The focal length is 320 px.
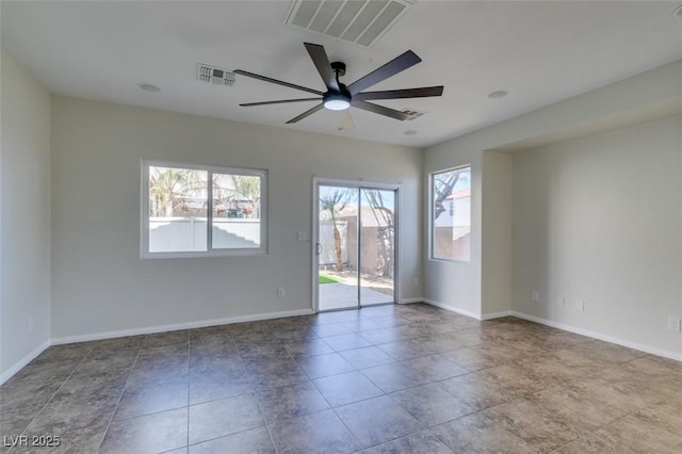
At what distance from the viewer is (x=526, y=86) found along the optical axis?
10.7 feet

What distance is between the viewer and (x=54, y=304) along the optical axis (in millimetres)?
3529

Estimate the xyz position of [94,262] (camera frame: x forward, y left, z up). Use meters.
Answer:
(3.68, 2.87, -0.42)

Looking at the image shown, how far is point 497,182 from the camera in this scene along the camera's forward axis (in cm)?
477

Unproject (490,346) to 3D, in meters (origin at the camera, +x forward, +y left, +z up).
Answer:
(3.55, -1.69, -1.35)

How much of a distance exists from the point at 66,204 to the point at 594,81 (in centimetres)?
573

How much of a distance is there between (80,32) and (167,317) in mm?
3094

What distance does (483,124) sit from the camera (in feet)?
14.5

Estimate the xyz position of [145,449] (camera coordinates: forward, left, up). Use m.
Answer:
(1.89, 1.17, -1.33)

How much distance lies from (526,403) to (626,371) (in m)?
1.35

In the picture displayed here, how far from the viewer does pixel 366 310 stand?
16.8 ft

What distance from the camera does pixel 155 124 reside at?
3.96 metres

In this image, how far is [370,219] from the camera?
5.41 meters

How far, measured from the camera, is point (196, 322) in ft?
13.7

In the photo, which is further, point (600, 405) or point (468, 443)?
point (600, 405)

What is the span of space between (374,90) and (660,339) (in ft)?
13.1

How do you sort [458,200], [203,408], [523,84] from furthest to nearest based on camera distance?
[458,200] → [523,84] → [203,408]

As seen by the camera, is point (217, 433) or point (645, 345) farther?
point (645, 345)

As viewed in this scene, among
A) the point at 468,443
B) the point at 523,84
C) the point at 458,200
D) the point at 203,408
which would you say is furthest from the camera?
the point at 458,200

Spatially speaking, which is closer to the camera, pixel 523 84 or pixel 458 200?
pixel 523 84

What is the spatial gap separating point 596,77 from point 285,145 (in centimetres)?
368

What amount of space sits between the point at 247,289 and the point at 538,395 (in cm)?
352

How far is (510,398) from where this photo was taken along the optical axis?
2.48 m
